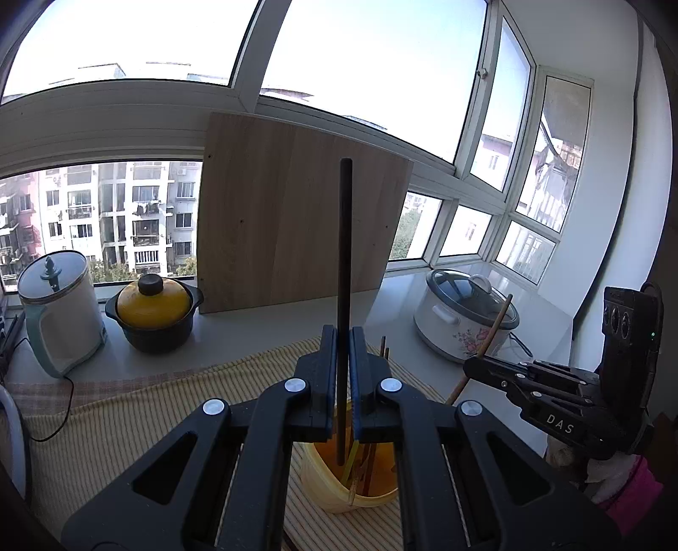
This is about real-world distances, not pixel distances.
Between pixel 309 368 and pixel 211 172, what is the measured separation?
1.432 ft

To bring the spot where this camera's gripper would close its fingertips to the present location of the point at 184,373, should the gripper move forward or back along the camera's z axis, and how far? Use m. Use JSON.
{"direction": "forward", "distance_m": 0.224}

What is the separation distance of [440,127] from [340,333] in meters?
0.990

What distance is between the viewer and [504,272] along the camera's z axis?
147.4cm

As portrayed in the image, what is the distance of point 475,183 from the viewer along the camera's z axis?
104.6 centimetres

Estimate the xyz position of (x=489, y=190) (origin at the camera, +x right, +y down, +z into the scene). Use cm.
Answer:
(77.6, -40.1, 115.8)

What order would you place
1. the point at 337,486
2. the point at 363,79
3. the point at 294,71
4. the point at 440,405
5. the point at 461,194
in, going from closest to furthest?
1. the point at 440,405
2. the point at 337,486
3. the point at 294,71
4. the point at 363,79
5. the point at 461,194

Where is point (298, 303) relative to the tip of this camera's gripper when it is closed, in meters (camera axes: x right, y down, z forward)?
(-0.103, 0.055, 0.516)

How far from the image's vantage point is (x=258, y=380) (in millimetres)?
396

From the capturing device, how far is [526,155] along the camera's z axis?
1.227 m

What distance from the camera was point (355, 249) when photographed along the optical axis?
698 mm

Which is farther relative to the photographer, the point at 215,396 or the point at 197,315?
the point at 197,315

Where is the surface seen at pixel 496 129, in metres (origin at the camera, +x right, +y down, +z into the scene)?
(0.810, -0.714, 1.031)

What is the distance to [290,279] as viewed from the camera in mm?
610

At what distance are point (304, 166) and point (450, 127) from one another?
2.355 feet

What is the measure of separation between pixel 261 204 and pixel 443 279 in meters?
0.473

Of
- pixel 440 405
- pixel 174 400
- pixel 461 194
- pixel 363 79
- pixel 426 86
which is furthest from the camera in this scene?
pixel 461 194

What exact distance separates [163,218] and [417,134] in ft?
2.642

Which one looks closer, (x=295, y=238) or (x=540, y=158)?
(x=295, y=238)

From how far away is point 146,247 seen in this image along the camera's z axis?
46.9 cm

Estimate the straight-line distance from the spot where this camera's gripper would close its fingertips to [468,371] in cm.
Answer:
11.9

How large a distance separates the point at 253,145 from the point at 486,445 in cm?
50.7

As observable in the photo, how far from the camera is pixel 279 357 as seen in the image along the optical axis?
1.503 ft

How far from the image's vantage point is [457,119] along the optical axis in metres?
0.868

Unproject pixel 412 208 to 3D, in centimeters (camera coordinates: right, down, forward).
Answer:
(27.1, -22.4, 94.1)

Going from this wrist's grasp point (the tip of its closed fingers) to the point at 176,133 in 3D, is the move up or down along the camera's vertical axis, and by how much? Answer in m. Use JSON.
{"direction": "up", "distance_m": 0.273}

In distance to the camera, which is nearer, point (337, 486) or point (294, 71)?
point (337, 486)
